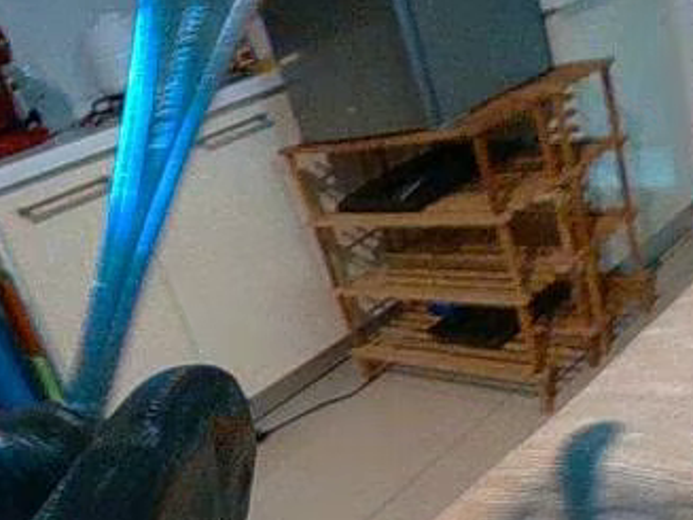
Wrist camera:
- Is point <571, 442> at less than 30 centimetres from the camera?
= yes
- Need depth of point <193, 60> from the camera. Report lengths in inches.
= 5.5
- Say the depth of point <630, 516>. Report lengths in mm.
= 227
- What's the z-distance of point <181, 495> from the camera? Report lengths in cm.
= 7.8
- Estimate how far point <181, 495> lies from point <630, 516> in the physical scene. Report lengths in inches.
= 7.2
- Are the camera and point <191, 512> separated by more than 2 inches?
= yes
